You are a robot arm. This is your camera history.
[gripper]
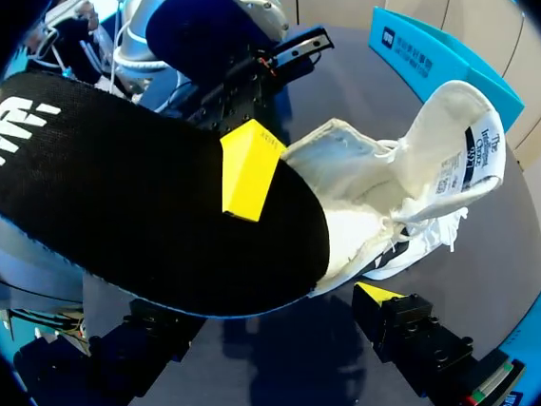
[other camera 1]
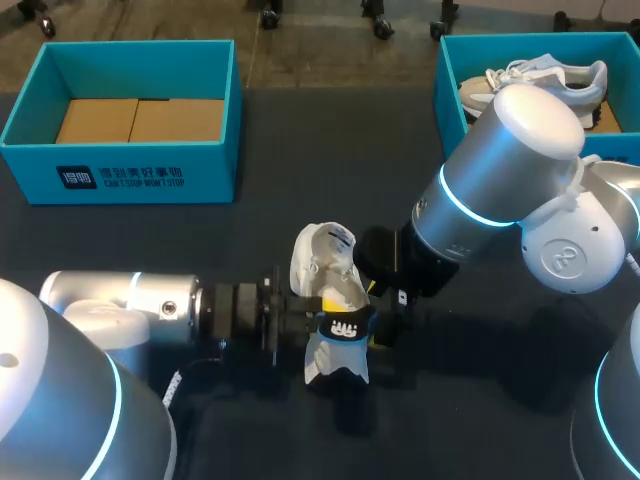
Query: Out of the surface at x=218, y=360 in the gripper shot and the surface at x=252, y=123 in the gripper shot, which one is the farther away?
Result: The surface at x=218, y=360 in the gripper shot
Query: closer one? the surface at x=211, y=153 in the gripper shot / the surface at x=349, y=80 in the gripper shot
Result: The surface at x=211, y=153 in the gripper shot
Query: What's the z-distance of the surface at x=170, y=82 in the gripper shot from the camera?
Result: 402 millimetres
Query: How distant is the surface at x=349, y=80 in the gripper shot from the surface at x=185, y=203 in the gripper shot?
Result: 386 millimetres
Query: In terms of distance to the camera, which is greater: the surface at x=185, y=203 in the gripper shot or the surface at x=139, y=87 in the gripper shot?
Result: The surface at x=139, y=87 in the gripper shot
